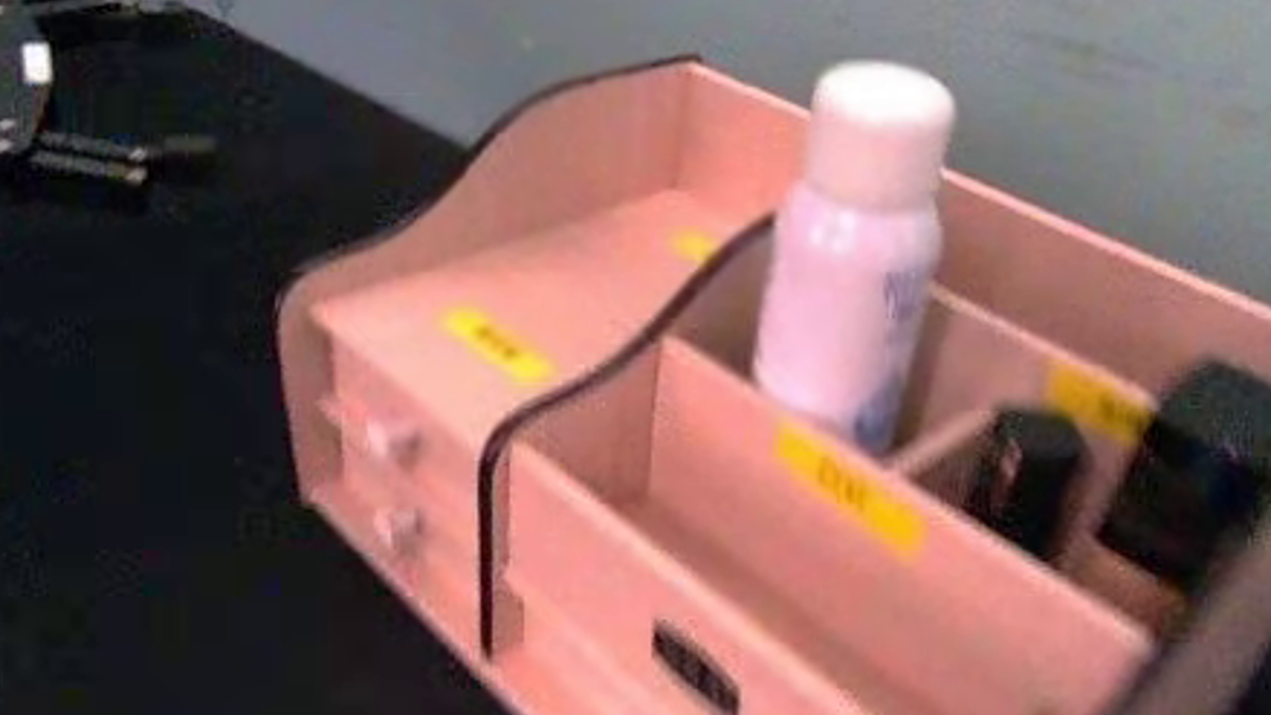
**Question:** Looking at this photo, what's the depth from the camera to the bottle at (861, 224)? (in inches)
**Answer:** 11.3 inches

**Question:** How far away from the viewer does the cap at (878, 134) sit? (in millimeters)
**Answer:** 273 millimeters

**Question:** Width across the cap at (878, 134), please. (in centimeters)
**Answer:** 3.3 centimeters

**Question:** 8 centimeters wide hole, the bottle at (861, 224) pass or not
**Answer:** yes

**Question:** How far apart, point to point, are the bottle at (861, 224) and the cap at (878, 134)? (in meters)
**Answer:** 0.023 meters

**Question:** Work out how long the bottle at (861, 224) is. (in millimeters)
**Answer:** 96 millimeters

